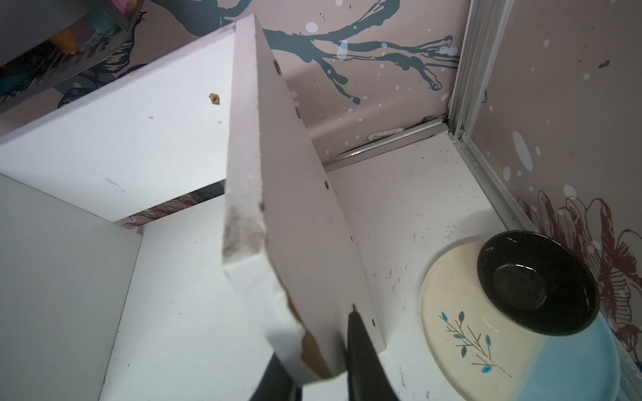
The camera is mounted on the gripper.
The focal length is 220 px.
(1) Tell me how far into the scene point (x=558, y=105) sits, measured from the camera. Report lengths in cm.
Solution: 29.5
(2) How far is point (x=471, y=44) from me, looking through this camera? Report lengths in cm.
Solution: 38.1
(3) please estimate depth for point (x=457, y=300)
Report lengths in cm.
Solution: 33.1
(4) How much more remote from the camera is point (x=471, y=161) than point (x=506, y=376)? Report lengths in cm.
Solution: 19.7
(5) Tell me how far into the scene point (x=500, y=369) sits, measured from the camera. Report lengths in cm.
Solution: 28.6
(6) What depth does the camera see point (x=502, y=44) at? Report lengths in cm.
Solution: 35.5
